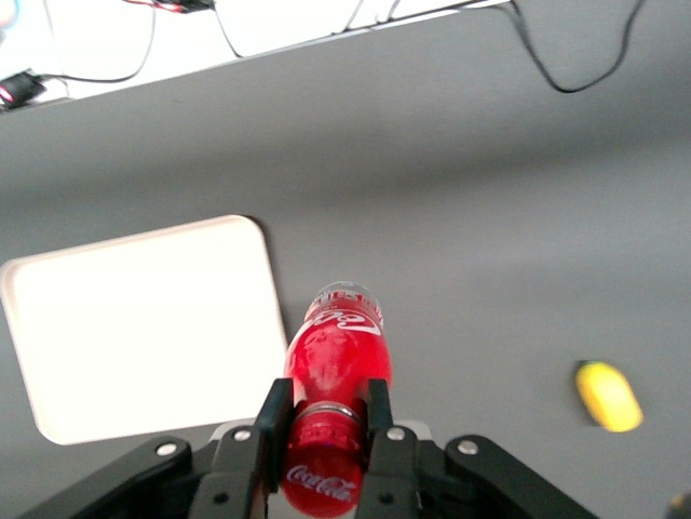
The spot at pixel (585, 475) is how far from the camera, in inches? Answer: Maybe 20.9 inches.
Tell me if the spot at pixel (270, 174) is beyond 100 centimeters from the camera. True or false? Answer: False.
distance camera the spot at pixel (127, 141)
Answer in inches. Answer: Roughly 20.9 inches from the viewpoint.
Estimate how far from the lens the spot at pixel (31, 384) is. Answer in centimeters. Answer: 57.6 centimeters, roughly.
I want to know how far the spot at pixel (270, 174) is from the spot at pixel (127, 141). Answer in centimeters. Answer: Just about 19.2 centimeters.
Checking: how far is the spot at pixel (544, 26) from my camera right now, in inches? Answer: 19.0 inches.
